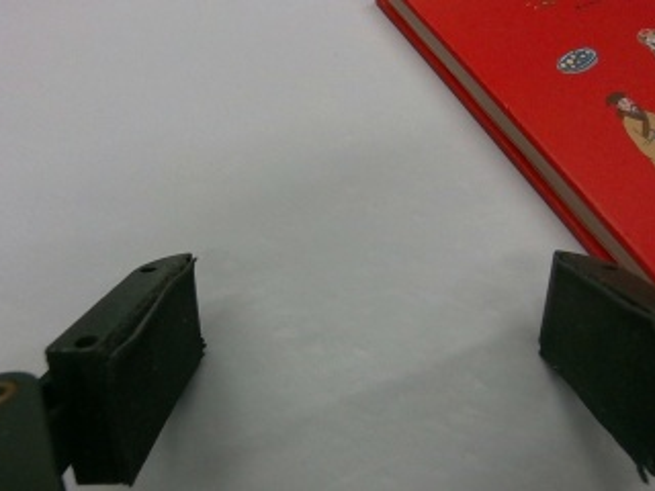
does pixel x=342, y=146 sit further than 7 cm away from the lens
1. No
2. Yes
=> 2
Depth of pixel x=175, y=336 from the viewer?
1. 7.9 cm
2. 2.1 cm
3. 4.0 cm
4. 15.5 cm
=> 1
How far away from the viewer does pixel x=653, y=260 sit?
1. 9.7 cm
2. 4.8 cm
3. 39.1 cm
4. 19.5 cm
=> 1
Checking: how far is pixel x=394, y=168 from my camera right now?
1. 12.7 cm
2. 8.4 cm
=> 1
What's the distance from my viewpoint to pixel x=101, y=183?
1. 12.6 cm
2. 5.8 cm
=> 1
